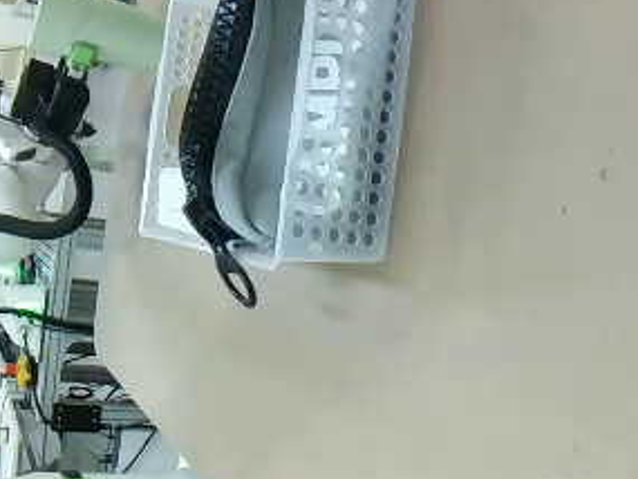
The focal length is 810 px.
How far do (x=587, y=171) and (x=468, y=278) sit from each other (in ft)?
0.302

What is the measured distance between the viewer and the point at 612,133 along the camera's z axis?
324 mm

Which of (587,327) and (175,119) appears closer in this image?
(587,327)

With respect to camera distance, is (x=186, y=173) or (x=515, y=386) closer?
(x=515, y=386)

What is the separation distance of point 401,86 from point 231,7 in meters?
0.111

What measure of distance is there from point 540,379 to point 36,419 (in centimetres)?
238.0

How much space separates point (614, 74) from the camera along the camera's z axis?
32.5 centimetres

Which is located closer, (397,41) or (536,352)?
(536,352)

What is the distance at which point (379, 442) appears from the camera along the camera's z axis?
0.455 m

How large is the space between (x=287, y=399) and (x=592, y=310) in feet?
0.940

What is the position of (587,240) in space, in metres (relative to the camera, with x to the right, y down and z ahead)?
(0.114, 0.000, 0.331)

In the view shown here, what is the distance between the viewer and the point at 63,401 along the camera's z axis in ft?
7.957

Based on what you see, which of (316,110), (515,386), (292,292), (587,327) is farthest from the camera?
(292,292)

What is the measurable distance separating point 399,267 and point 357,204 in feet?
0.141

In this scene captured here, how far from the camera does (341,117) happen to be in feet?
1.471

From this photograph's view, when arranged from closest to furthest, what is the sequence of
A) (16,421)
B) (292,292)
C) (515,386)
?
(515,386) → (292,292) → (16,421)

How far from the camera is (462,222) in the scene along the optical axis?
0.412 meters

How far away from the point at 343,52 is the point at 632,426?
0.841 ft

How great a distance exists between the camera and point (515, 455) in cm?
35.3

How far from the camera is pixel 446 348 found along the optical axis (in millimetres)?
410

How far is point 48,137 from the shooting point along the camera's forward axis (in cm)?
96.8

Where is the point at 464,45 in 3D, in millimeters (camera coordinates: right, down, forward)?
(79, -104, 424)

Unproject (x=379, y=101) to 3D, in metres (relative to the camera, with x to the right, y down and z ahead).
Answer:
(0.035, -0.080, 0.464)
